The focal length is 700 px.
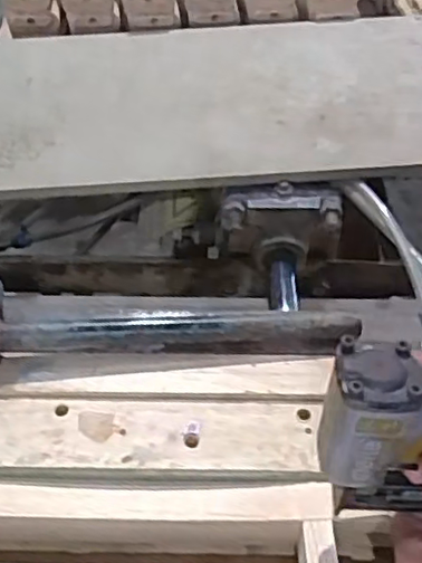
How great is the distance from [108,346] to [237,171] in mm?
214

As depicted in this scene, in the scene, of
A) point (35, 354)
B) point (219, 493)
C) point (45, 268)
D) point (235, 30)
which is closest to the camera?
point (219, 493)

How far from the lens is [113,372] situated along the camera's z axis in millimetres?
554

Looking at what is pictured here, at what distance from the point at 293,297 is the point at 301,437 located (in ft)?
0.670

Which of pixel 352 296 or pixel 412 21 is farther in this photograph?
pixel 412 21

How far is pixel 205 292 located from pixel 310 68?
10.81 inches

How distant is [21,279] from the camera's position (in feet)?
2.371

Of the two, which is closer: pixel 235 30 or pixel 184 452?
pixel 184 452

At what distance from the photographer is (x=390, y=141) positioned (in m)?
0.687

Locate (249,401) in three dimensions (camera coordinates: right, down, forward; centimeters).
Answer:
(2.9, 9.1, 54.4)

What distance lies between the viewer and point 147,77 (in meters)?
0.762

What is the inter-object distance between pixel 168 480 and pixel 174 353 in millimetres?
103

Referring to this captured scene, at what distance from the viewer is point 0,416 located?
20.92 inches

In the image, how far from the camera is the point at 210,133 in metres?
0.693

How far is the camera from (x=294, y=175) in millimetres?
664

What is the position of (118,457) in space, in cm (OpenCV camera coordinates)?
(-6.7, 12.6, 51.0)

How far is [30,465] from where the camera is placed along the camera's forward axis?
0.502 metres

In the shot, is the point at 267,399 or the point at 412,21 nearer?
the point at 267,399

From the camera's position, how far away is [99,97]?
74.3 cm

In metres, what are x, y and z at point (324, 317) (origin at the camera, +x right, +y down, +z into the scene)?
(0.089, 0.028, 0.564)

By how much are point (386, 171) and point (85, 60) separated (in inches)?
14.68

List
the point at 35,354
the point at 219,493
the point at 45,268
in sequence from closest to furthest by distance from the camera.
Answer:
the point at 219,493
the point at 35,354
the point at 45,268

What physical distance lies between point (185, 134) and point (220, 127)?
3.8 centimetres
